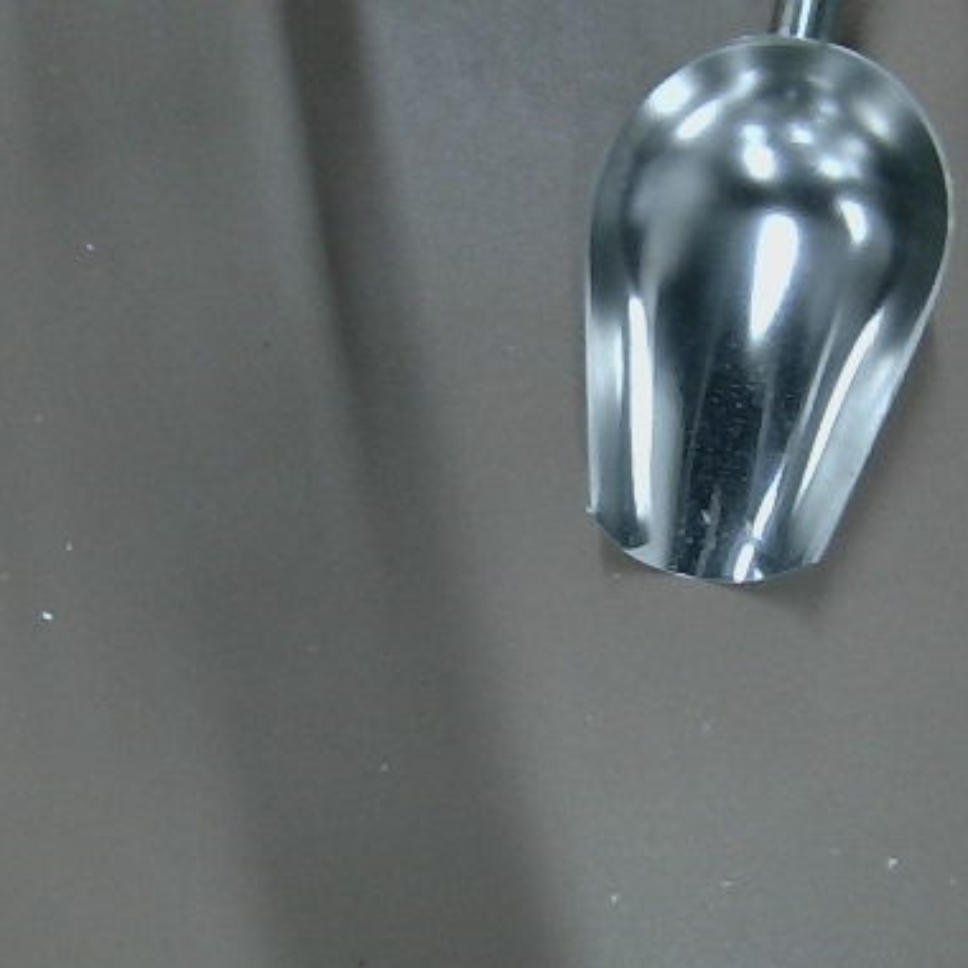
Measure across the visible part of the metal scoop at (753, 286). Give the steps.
Real size: about 9.5 cm
Edges: (589, 250), (922, 324)
Size in pixels = sqrt((922 - 589)^2 + (324 - 250)^2) = 341 px
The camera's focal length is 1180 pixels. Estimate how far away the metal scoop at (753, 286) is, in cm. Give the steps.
Distance from the camera = focal length * real size / size in pixels = 1180 * 9.5 / 341 = 32.9 cm
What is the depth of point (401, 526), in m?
0.370
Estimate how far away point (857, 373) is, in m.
0.332
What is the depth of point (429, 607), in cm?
37.0
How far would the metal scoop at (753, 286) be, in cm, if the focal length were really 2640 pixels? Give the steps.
Distance from the camera = focal length * real size / size in pixels = 2640 * 9.5 / 341 = 73.5 cm
